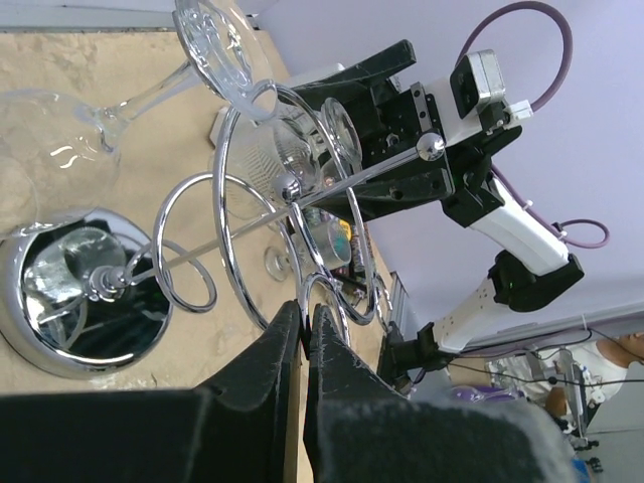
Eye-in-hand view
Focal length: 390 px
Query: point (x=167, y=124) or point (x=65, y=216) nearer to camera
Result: point (x=65, y=216)
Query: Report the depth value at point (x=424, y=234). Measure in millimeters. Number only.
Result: 1051
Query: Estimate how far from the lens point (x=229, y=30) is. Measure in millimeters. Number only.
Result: 175
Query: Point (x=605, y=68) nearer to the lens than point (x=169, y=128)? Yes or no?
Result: no
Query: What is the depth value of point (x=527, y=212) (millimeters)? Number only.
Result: 530
